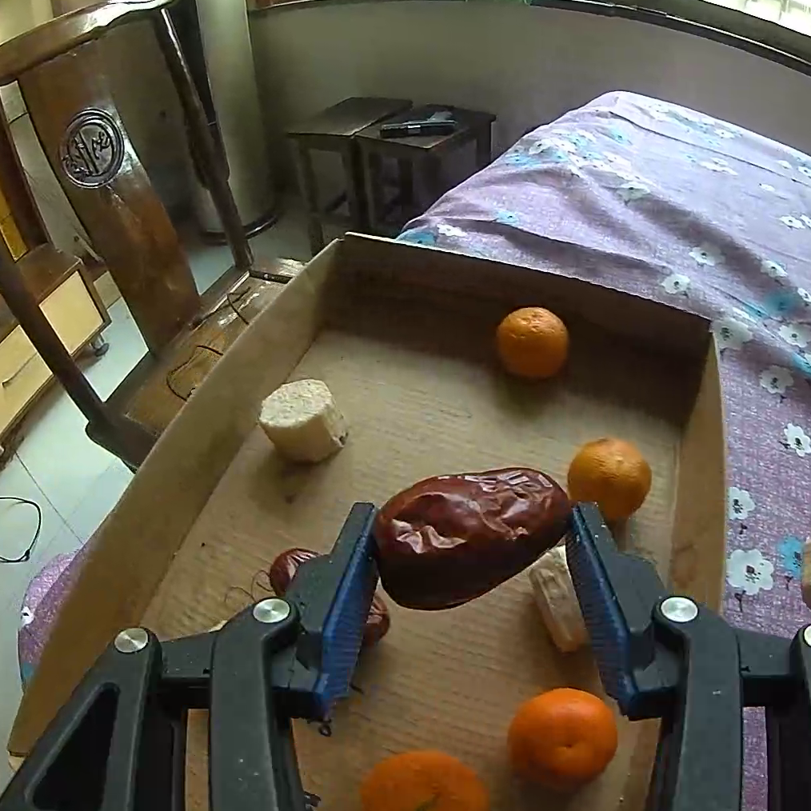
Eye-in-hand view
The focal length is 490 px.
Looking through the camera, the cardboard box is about 26.1 cm away.
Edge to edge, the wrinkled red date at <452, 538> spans 2.7 cm.
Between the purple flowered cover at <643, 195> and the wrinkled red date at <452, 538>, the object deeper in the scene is the purple flowered cover.
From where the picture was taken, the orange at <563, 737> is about 11.5 cm away.
